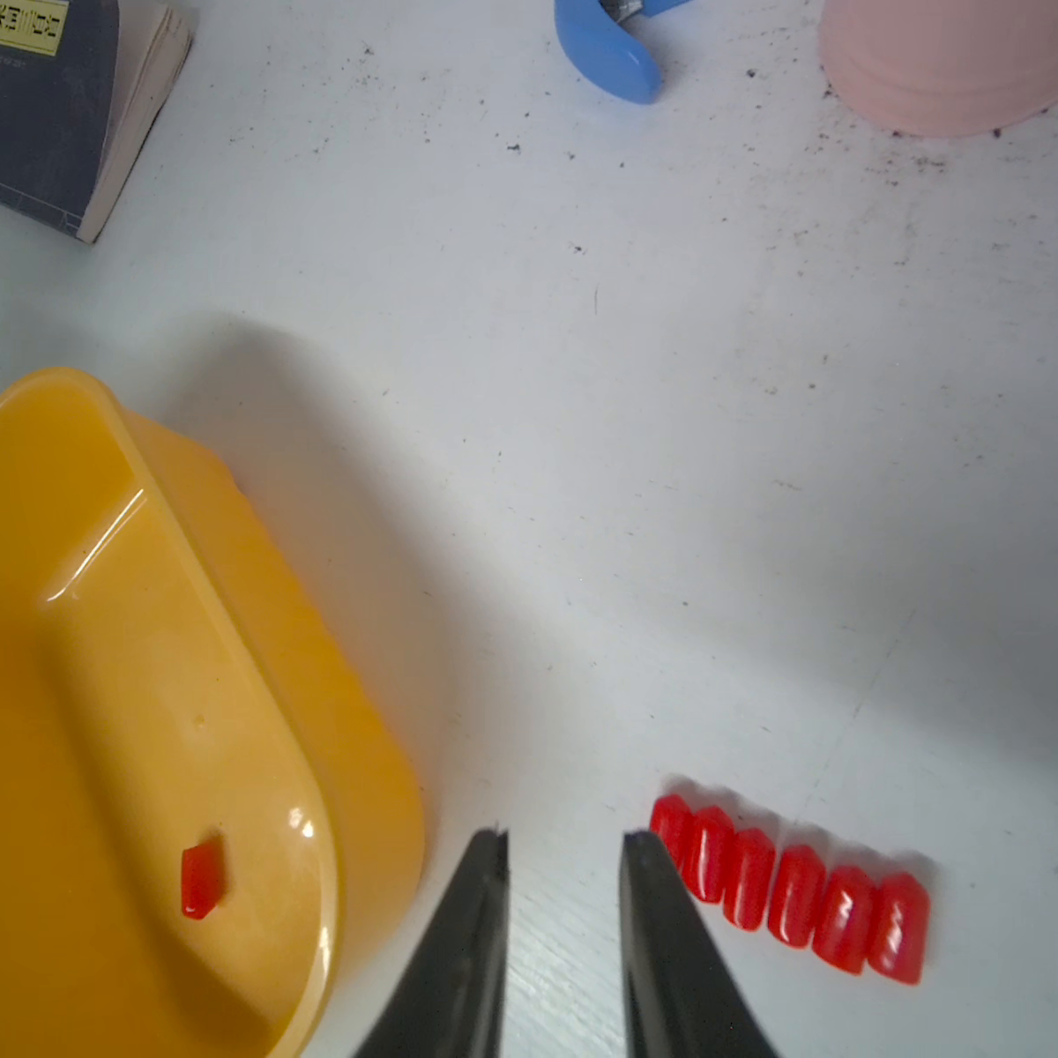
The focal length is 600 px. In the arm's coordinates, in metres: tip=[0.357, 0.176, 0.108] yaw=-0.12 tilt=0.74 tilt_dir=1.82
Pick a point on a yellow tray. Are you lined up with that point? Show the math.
Yellow tray: pixel (102, 696)
Where the gripper would land, going straight down: (653, 767)
Error right in the image ~ -0.248 m
Error up in the image ~ 0.016 m
Image right, in the arm's axes = (cos(yaw), sin(yaw)) = (cos(-0.12), sin(-0.12)) = (0.993, -0.120)
Image up, in the arm's axes = (-sin(yaw), cos(yaw)) = (0.120, 0.993)
Move = error right * image right + error up * image up = -0.248 * (0.993, -0.120) + 0.016 * (0.120, 0.993) = (-0.244, 0.046) m
New position = tip + move = (0.357, 0.176) + (-0.244, 0.046) = (0.113, 0.222) m
Length of the move = sqrt((-0.244)**2 + 0.046**2) = 0.248 m
Lined up (within 0.02 m)? 0.248 >= 0.02, so no
